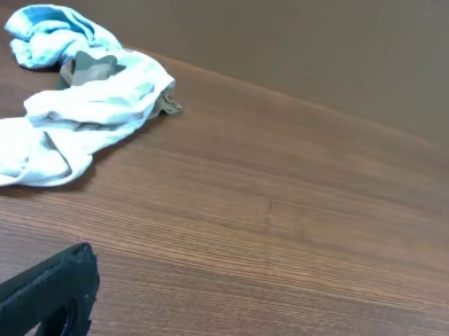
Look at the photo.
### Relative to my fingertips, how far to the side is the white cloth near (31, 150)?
Should be 8 inches left.

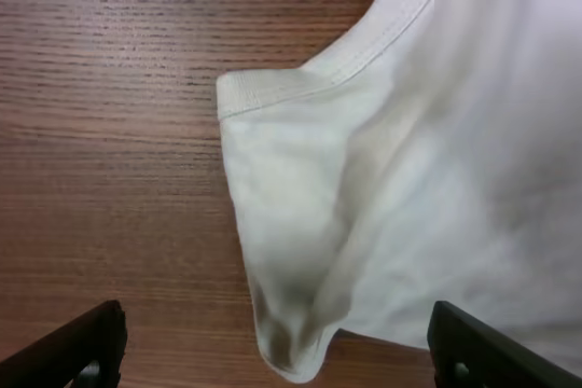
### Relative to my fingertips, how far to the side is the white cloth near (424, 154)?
Should be 2 inches right.

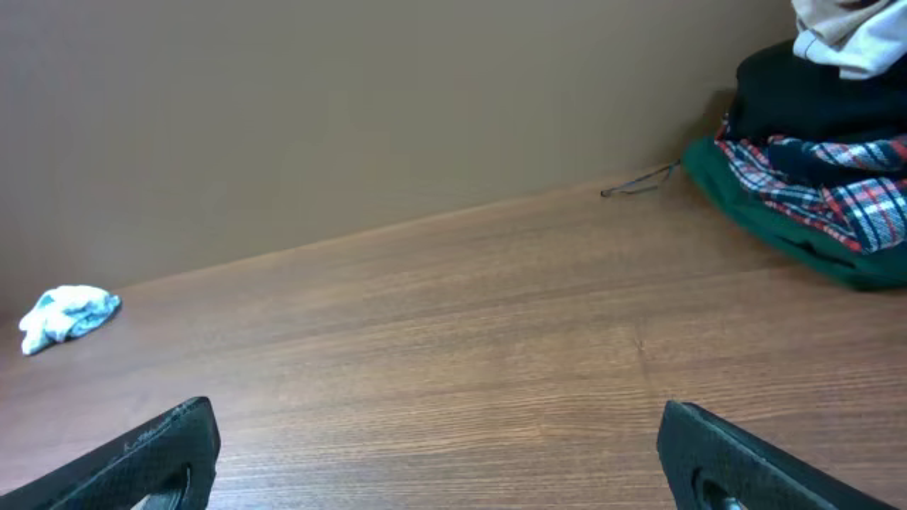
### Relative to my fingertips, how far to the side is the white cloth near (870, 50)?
Should be 11 inches right.

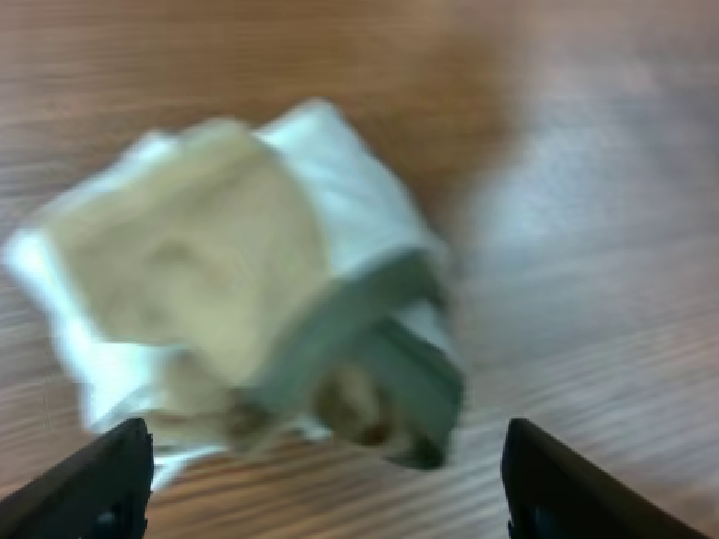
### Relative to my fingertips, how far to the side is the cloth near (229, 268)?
Should be 1 inch left.

